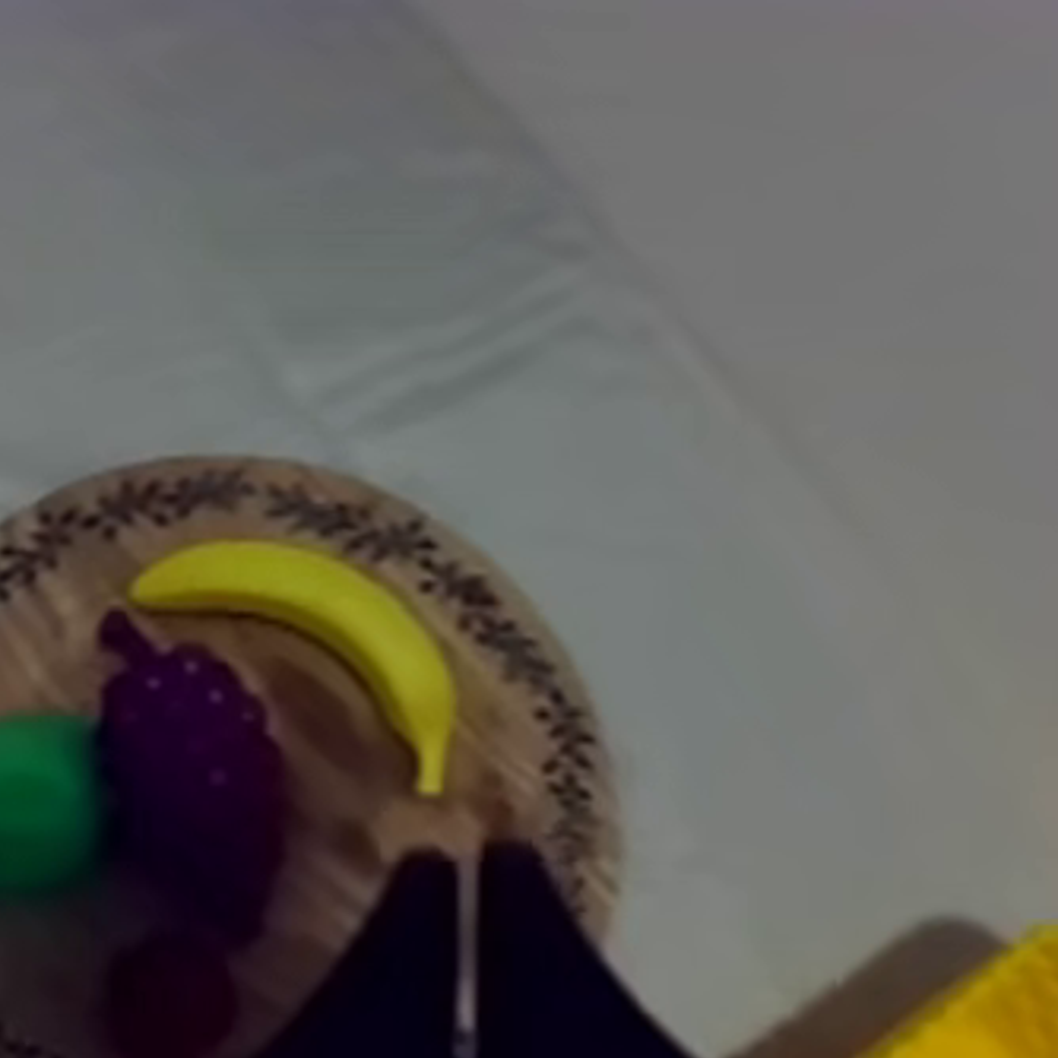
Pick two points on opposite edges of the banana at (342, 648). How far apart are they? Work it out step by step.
Actual span ≈ 12.5 cm
Edges: (190, 548), (451, 721)
Span in the image = sqrt((451 - 190)^2 + (721 - 548)^2) = 313 px
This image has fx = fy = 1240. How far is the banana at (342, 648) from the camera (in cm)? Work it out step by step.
Distance from the camera = focal length * actual span / span in the image = 1240 * 12.5 / 313 = 49.5 cm
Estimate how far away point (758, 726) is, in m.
0.556
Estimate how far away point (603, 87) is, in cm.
63.5
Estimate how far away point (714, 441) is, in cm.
61.3
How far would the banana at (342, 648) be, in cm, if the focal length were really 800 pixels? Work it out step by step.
Distance from the camera = focal length * actual span / span in the image = 800 * 12.5 / 313 = 31.9 cm
